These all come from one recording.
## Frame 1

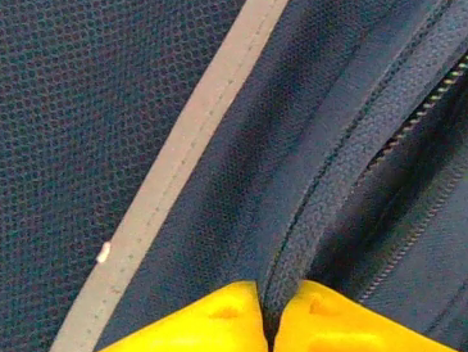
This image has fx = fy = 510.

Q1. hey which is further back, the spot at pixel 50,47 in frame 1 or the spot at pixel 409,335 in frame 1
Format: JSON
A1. {"result": "spot at pixel 50,47 in frame 1"}

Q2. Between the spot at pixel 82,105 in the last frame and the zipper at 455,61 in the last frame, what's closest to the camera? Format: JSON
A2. {"result": "zipper at 455,61 in the last frame"}

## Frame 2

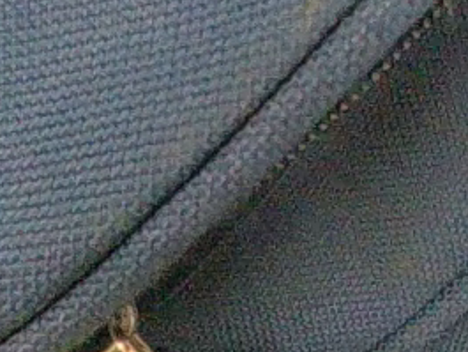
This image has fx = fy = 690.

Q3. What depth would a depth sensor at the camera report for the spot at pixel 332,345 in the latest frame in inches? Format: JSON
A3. {"result_in": 4.0}

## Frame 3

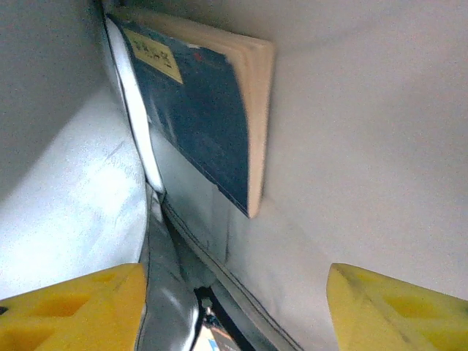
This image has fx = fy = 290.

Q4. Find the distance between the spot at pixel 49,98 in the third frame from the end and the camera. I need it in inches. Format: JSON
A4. {"result_in": 5.2}

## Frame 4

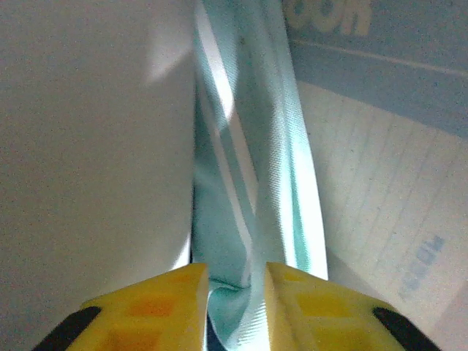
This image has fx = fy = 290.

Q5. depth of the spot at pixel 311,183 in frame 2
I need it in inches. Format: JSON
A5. {"result_in": 3.9}

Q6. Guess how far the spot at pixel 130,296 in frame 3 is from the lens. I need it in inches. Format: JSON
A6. {"result_in": 3.3}

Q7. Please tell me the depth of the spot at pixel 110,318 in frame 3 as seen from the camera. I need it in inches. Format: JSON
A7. {"result_in": 2.8}

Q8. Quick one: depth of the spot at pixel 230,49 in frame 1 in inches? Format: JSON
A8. {"result_in": 5.0}

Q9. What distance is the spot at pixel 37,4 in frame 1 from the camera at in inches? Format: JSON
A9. {"result_in": 5.0}

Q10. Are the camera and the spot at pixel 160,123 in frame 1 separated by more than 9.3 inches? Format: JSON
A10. {"result": false}

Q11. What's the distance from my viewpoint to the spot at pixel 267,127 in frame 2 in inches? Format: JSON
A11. {"result_in": 2.5}

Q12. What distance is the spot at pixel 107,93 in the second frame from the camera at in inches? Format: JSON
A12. {"result_in": 2.5}

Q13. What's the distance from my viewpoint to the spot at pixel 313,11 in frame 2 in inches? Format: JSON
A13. {"result_in": 2.4}

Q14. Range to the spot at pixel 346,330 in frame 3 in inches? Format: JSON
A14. {"result_in": 3.1}

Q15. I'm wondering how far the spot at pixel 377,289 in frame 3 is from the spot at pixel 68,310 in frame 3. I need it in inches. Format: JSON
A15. {"result_in": 3.1}

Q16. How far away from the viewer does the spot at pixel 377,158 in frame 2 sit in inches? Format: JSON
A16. {"result_in": 3.9}

